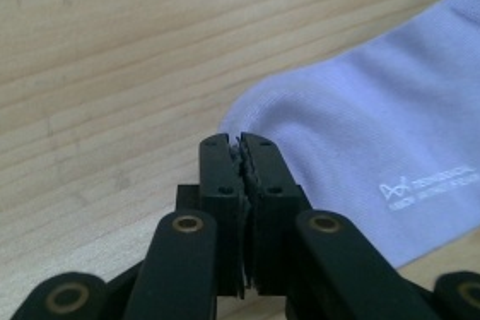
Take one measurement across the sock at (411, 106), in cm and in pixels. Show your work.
Physical size ~ 8.0 cm
Endpoints: (378, 39), (471, 228)
Apparent size = sqrt((471 - 378)**2 + (228 - 39)**2) = 211 px
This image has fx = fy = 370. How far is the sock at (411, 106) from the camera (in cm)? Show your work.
Distance = focal length * physical size / apparent size = 370 * 8.0 / 211 = 14.0 cm
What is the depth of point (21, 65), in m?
0.157
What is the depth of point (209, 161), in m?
0.092
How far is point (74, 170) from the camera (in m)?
0.140
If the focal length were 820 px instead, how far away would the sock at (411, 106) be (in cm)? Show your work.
Distance = focal length * physical size / apparent size = 820 * 8.0 / 211 = 31.1 cm
